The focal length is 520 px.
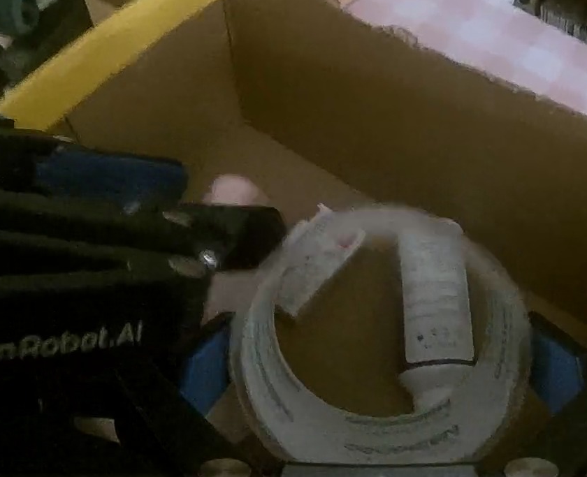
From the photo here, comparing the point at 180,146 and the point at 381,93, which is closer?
the point at 381,93

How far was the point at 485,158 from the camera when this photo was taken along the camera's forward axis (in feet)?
0.621

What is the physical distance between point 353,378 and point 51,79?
17.8 centimetres

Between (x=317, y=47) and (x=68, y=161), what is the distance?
0.380ft

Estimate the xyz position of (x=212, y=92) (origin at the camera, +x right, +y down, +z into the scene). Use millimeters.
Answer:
(-45, -76, 268)

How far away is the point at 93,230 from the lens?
0.282 feet

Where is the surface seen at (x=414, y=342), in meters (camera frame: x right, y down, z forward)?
(0.048, 0.043, 0.204)

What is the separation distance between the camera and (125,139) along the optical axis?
9.22 inches

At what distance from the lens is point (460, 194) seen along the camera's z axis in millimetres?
218

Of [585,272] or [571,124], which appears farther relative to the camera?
[585,272]

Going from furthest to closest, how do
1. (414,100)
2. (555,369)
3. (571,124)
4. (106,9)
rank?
(106,9) > (414,100) > (571,124) > (555,369)

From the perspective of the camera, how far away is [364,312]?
242 millimetres

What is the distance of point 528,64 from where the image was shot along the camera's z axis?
32.1 centimetres

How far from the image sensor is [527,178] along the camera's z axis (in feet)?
0.592

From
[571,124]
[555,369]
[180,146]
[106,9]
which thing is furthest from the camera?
[106,9]

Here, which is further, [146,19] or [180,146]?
[180,146]

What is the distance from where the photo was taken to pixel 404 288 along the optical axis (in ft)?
0.726

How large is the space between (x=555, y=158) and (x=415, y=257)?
79mm

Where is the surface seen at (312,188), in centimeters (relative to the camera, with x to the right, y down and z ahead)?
(1.0, -2.7, 28.2)

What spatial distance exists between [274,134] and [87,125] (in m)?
0.117

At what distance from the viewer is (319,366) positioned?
9.12 inches

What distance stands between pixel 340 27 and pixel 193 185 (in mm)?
133

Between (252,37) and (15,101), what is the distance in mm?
117
